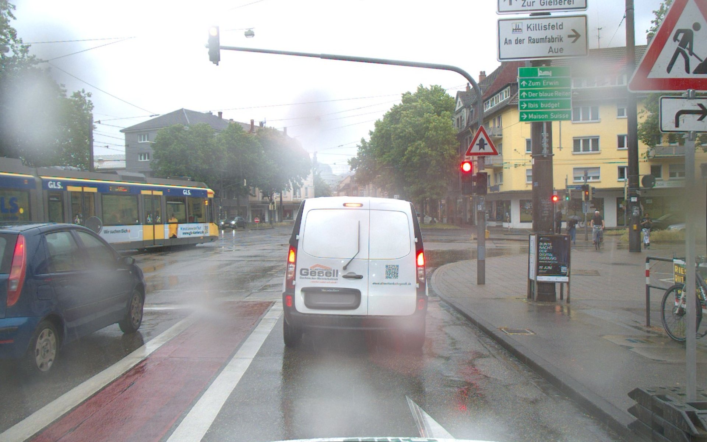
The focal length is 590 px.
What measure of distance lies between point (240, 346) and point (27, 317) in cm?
229

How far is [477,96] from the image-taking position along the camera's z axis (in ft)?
39.0

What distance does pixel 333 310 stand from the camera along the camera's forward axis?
6796 millimetres

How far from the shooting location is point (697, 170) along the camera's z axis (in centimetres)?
5349

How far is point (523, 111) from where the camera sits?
37.8ft

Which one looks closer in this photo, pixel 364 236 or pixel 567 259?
pixel 364 236

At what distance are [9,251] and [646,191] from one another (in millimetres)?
57169

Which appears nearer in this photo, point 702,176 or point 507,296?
point 507,296

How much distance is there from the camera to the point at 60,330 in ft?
18.8

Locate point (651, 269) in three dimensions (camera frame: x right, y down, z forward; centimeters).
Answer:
(433, 73, 882)

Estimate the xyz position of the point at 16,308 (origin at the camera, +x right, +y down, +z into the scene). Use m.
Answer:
(-3.10, 0.78, 5.39)

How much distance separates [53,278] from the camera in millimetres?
5866

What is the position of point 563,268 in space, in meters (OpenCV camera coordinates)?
(3.96, 0.94, 11.52)

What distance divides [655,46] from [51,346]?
223 inches

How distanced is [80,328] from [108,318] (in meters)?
1.10

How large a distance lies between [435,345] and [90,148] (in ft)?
252

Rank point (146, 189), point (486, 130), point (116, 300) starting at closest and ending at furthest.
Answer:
point (116, 300)
point (486, 130)
point (146, 189)

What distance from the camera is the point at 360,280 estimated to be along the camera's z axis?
6816mm

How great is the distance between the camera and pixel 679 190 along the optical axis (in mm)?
53910

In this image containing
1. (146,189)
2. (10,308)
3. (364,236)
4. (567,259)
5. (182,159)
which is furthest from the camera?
(182,159)

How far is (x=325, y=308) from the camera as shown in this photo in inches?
269

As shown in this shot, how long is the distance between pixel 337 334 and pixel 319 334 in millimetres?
224

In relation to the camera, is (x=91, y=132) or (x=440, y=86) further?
(x=91, y=132)
